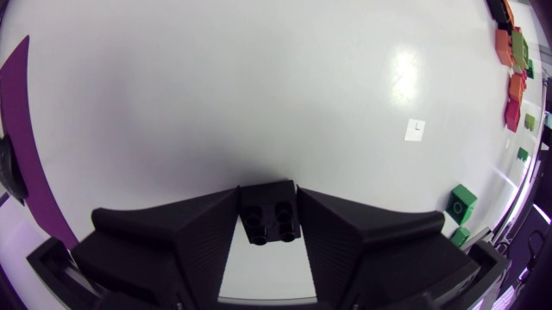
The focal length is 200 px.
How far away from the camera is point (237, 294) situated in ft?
0.563

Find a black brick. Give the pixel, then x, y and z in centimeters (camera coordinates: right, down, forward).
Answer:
[272,216], at (0.2, 4.1, 10.0)

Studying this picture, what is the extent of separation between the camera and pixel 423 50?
87mm

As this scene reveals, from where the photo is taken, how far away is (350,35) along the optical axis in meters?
0.086

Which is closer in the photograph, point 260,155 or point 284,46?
point 284,46

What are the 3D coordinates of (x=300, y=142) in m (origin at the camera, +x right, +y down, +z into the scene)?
(0.018, 0.001, 0.107)

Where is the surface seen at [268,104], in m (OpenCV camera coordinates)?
(0.000, -0.018, 0.099)

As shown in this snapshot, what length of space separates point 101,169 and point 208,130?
0.102 metres

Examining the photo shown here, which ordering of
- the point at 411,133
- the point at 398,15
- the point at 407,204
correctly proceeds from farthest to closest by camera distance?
the point at 407,204 → the point at 411,133 → the point at 398,15

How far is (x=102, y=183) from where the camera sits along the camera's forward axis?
0.378 ft

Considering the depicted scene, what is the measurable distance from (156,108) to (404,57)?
149mm

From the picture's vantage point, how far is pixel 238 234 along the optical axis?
0.131 meters

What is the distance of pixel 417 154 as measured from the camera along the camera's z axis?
113 millimetres

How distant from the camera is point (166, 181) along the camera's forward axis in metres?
0.114

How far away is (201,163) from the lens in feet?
0.359

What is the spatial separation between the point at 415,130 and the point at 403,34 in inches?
2.54

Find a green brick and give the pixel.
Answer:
(463, 204)

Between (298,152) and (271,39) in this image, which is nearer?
(271,39)
